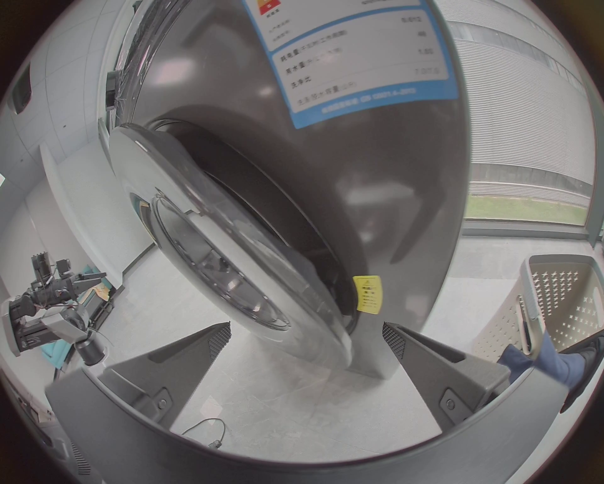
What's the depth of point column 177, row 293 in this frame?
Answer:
approx. 1.106 m
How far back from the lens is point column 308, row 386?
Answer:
approx. 0.421 m
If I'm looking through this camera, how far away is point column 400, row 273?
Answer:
approx. 0.092 m
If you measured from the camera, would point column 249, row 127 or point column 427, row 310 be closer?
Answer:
point column 249, row 127
